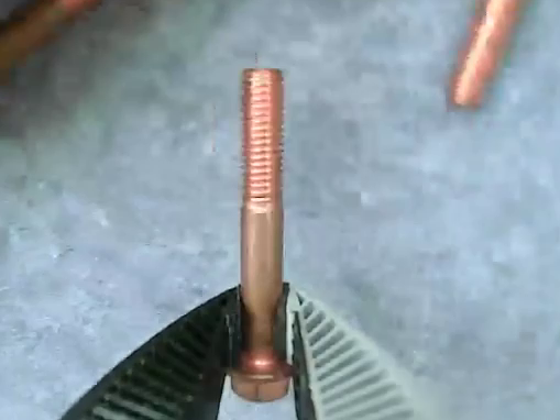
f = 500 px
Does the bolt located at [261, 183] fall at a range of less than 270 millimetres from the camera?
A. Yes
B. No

A

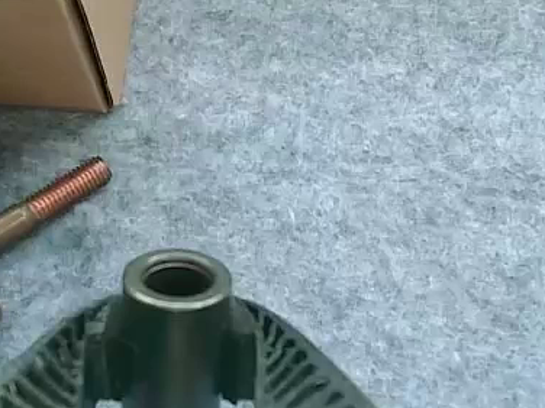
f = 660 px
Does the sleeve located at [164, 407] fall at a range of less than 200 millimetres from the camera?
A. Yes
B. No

A

